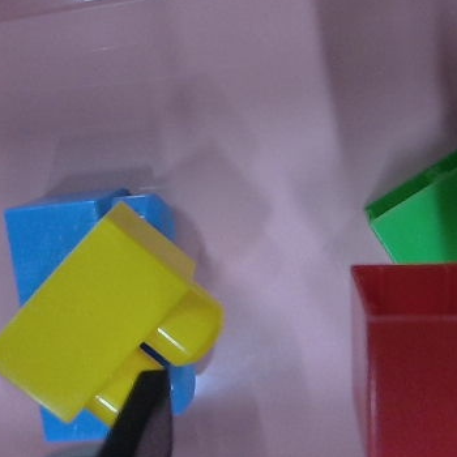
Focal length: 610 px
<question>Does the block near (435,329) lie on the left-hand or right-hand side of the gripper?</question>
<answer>right</answer>
